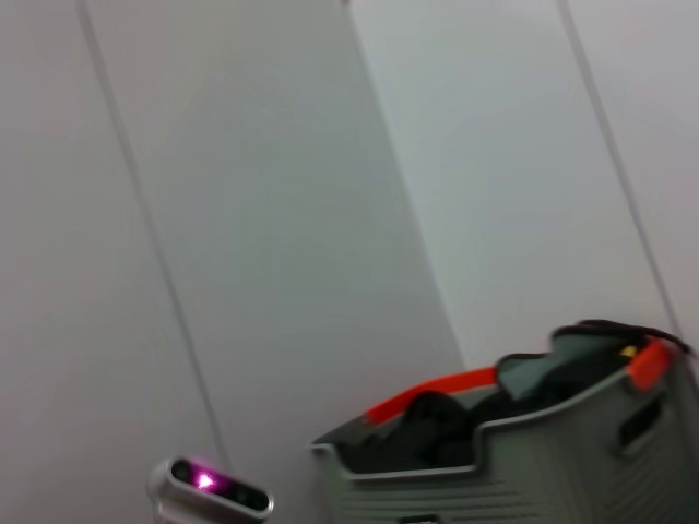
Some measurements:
Looking at this photo, what's the depth of the box seen at <524, 464>? (Unit: millimeters)

Approx. 558 mm

Roughly how far is the box seen at <524, 464> from the spot at pixel <294, 491> in the actual scene? (Unit: millimeters)

Approx. 420 mm

How far away from the viewer does the spot at pixel <378, 281> sit? (Unit: millimeters)

Approx. 1006 mm

How far off is the spot at pixel <248, 276> from whoever took this picture? (Unit: millimeters)

Approx. 919 mm

